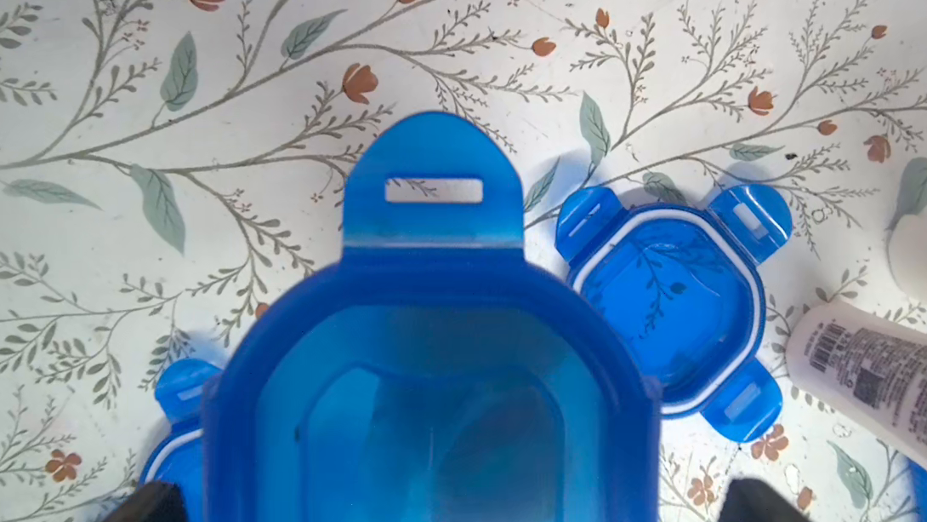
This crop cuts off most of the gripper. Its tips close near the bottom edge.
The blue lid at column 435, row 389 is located 2 centimetres from the end effector's fingertips.
